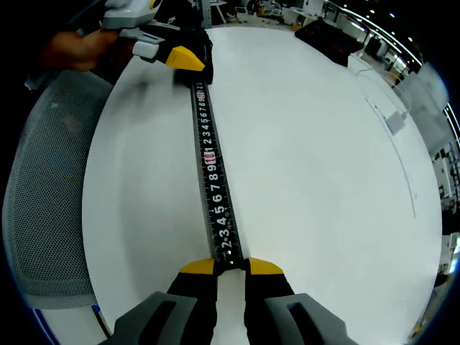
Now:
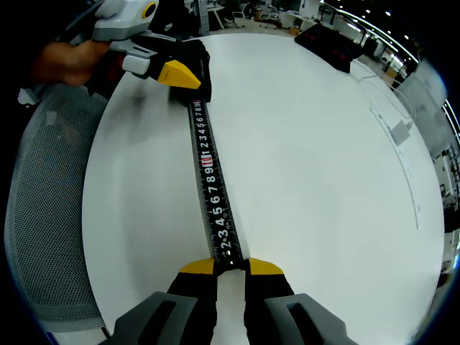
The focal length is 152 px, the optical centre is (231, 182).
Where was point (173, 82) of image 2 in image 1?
[179, 65]
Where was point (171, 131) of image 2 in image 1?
[174, 111]
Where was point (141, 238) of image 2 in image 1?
[138, 209]
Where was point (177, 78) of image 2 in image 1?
[183, 62]
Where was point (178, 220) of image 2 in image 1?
[176, 190]
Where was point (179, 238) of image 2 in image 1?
[176, 208]
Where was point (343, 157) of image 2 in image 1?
[338, 140]
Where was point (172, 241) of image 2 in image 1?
[168, 211]
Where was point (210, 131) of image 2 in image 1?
[212, 109]
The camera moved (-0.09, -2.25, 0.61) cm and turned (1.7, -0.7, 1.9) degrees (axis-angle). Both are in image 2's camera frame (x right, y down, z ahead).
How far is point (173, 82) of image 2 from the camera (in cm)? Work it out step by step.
In image 1: (179, 65)
Lens distortion: too large to triangulate
Depth ≈ 13.9 cm
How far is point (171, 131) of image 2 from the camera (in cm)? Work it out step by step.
In image 1: (174, 111)
Lens distortion: too large to triangulate
Depth ≈ 16.9 cm
